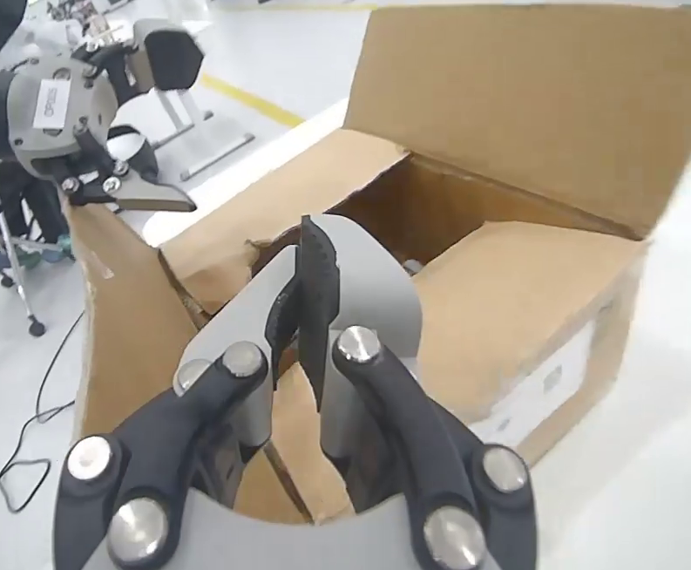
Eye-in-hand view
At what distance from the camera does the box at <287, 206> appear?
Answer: 35.7cm
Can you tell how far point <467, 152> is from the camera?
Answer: 33.9cm
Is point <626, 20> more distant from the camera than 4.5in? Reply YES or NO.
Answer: YES
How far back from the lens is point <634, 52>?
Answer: 24.2cm
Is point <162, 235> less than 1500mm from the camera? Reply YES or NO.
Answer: YES
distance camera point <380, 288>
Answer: 10.1cm
